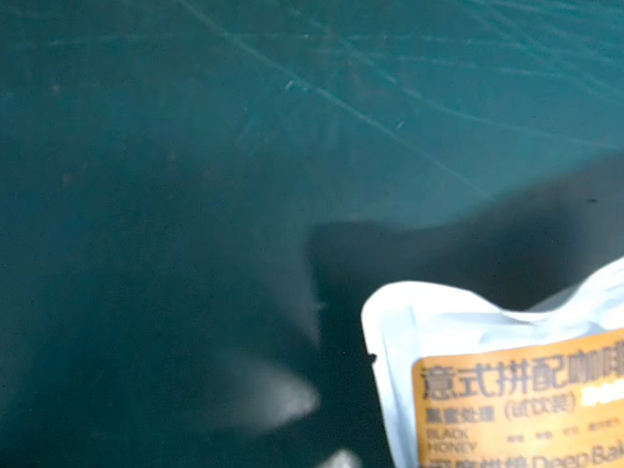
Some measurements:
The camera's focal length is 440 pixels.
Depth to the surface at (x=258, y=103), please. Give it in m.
Roughly 0.097 meters from the viewpoint.

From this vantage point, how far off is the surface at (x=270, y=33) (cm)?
The depth is 9.6 centimeters.

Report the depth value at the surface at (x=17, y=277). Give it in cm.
Close to 8.1 centimeters.

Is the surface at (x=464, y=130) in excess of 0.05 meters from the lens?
yes

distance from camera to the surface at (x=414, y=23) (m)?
Looks like 0.109 meters.

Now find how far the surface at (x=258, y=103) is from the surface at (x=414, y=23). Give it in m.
0.041 meters or so.

